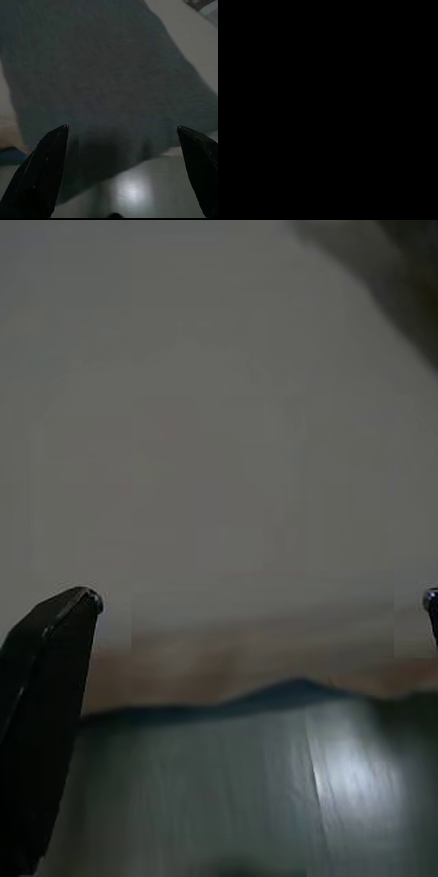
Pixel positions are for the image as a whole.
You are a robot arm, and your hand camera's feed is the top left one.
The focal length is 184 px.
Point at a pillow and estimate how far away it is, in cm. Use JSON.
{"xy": [98, 76], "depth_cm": 20.8}
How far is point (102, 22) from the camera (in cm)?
24.7
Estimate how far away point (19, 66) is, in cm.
21.3
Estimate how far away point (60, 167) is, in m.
0.10
